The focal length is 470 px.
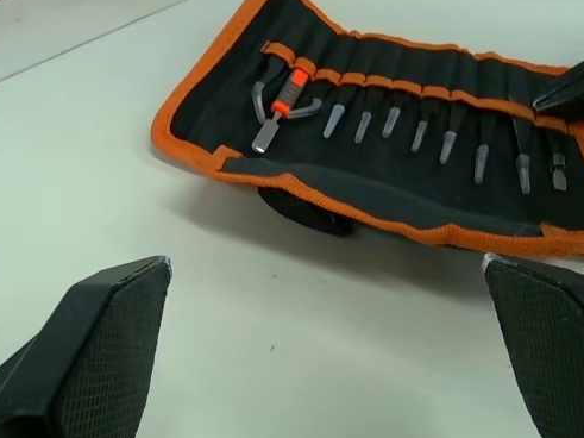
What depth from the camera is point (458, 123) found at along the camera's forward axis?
9.65 inches

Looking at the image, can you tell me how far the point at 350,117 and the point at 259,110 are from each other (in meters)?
0.048

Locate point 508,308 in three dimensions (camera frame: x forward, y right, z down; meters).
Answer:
(0.094, 0.044, 0.018)

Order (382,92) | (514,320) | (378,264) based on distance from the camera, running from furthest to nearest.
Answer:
1. (382,92)
2. (378,264)
3. (514,320)

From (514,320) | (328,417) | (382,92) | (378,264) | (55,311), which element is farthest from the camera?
(382,92)

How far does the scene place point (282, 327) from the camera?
168 millimetres

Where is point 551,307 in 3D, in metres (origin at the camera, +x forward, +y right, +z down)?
(0.078, 0.043, 0.015)

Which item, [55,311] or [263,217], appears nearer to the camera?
[55,311]

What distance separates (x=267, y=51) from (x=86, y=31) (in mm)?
119

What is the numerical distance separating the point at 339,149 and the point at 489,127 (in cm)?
8.2

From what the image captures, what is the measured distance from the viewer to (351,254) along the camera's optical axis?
193mm

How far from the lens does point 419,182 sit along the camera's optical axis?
0.704 feet

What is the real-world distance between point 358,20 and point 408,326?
22.4cm

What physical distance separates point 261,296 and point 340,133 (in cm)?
10.1

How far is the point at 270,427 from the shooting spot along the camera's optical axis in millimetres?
142

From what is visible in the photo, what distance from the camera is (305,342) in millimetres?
164

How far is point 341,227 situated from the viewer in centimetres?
19.7

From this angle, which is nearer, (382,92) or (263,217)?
(263,217)

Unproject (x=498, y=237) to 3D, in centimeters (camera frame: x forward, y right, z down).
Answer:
(16.9, 7.4, 0.7)

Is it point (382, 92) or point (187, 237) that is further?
point (382, 92)

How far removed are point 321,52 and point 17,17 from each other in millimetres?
200

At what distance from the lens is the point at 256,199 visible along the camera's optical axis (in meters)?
0.210

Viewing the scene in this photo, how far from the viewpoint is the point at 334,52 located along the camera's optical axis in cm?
29.0
